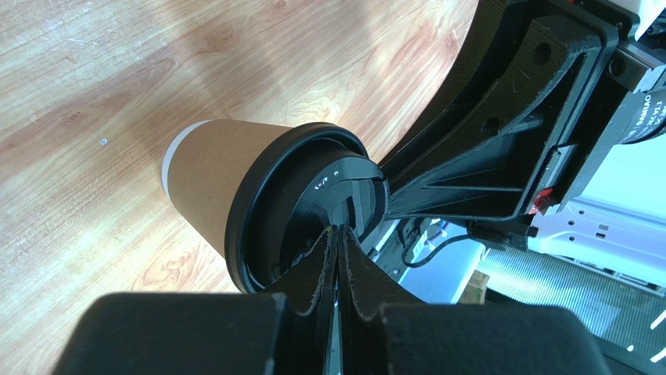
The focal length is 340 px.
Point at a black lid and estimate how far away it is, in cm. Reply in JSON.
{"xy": [297, 211], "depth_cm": 12.5}
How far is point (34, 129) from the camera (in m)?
0.140
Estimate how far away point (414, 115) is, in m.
0.409
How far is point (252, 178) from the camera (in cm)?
12.5
